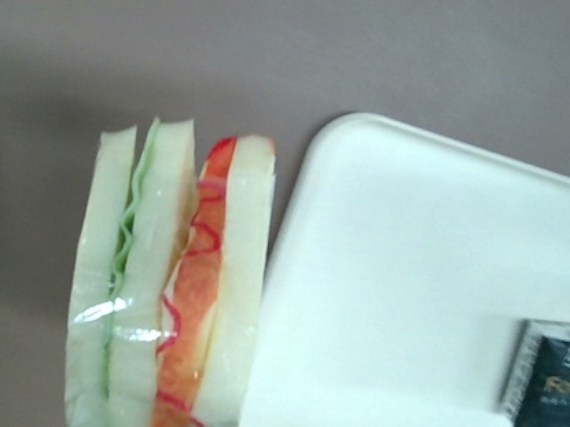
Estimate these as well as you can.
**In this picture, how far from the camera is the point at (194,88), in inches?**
~12.6 inches.

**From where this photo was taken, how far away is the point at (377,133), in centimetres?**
~33.6 centimetres.

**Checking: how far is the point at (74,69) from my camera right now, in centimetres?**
~30.9 centimetres.

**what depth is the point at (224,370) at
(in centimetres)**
~11.2 centimetres.

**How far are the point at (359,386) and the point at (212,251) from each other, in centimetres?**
~29.2 centimetres.

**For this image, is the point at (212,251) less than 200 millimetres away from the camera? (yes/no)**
Yes.

